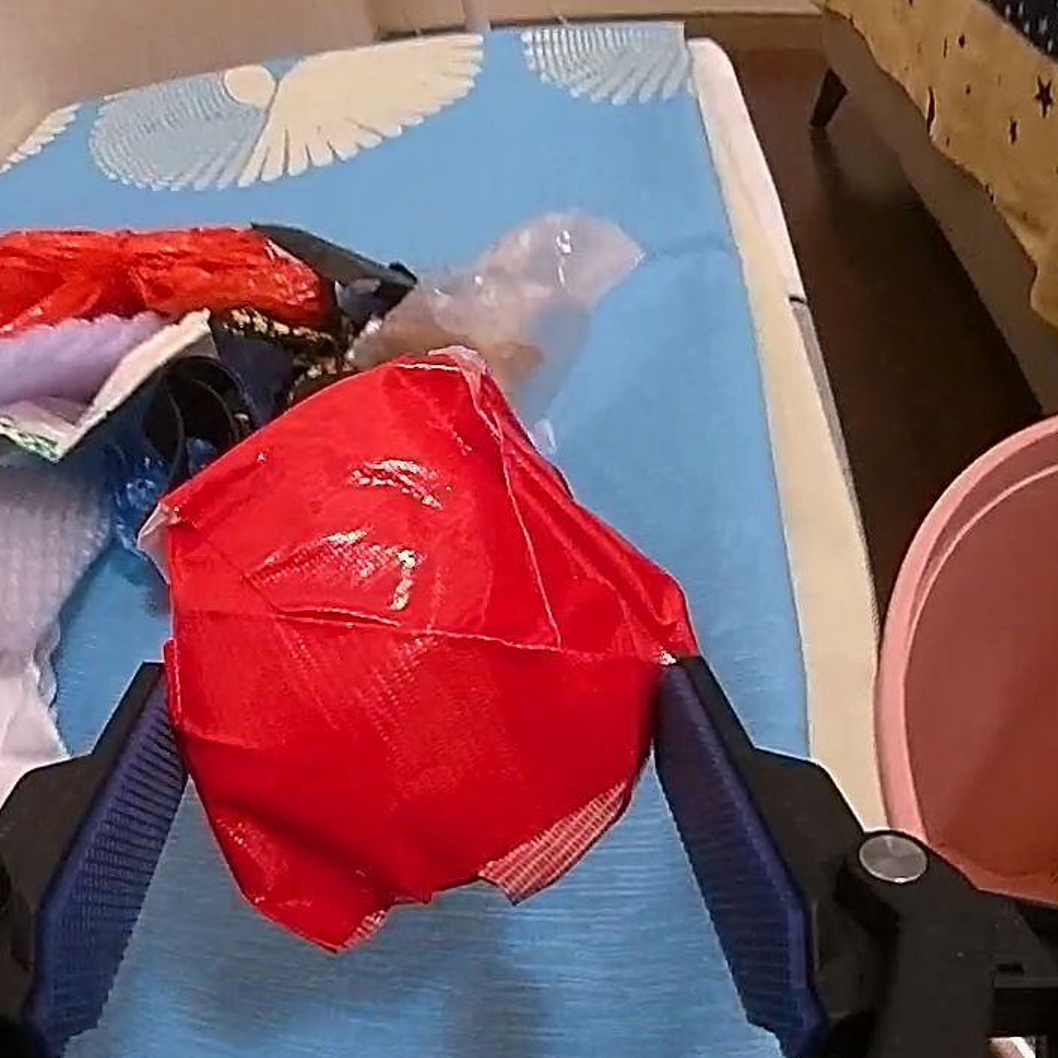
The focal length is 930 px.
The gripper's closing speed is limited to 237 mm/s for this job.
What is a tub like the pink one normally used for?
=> It is normally used for holding or carrying things such as water or laundry.
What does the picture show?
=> A gripper is at a crumpled red sheet of plastic-like material above a blue patterned surface, with a pile of mixed items behind it and a pink tub to the right.
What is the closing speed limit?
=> The closing speed limit is 237 mm/s.
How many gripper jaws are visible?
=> Two.
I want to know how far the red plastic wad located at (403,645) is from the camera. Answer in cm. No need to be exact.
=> 11
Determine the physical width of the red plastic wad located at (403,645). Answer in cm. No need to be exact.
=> 6
